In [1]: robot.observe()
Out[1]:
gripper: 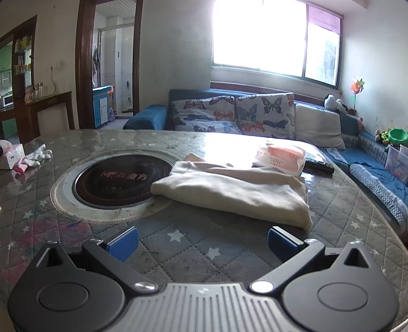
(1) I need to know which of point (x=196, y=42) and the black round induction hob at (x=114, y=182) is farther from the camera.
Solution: point (x=196, y=42)
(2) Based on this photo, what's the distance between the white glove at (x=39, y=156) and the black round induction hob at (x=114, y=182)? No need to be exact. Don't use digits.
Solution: thirteen inches
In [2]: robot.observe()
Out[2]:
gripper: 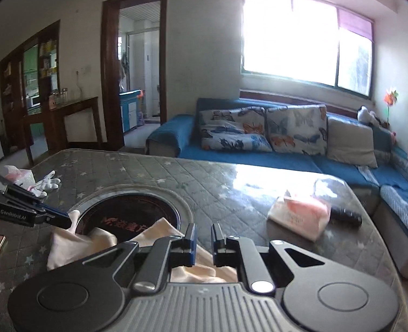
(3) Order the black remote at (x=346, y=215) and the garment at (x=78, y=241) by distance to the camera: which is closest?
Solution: the garment
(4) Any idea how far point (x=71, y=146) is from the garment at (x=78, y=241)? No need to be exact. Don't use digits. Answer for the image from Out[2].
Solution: one hundred eight inches
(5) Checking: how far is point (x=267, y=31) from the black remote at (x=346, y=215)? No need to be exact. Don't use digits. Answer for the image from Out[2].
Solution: one hundred six inches
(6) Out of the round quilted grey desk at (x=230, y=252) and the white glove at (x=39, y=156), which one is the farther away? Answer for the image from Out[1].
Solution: the white glove
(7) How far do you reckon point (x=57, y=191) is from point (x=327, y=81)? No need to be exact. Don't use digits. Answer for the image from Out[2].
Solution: one hundred twenty-two inches
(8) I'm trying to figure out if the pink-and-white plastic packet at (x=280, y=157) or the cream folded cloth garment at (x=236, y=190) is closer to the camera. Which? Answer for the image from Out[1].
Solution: the cream folded cloth garment
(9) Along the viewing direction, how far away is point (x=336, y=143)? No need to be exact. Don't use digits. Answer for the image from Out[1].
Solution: seventy inches
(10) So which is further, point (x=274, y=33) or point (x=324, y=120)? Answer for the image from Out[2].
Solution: point (x=274, y=33)
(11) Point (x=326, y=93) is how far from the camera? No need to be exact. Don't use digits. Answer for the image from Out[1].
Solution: ninety-nine inches
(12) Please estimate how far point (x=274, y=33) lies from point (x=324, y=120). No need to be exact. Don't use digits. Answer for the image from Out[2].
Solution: fifty-eight inches
